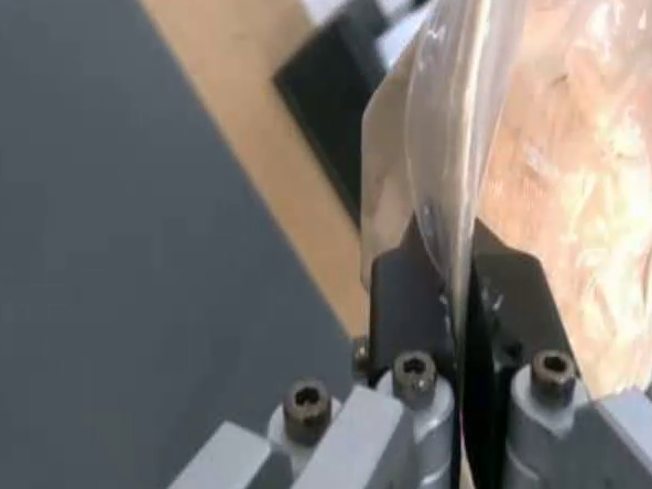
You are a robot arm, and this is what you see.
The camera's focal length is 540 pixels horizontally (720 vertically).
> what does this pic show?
A close-up of a robot-style gripper holding the edge of some clear plastic over a tan and dark grey background.
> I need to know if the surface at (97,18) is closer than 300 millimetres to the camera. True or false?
False
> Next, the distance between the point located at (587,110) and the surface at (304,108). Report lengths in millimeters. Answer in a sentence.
They're about 393 millimetres apart.
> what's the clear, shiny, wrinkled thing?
a clear plastic bag or film
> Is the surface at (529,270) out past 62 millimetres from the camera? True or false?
True
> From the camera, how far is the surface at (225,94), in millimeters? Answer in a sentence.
I'd say 494 millimetres.
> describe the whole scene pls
A gripper with black fingertips and grey metal linkages is pinching the edge of a clear plastic bag or film. The plastic extends up and to the right, with a bright, crinkled pinkish-tan area on the right. Behind it are a dark grey surface on the left, a tan strip, and a blurry black object near the top.
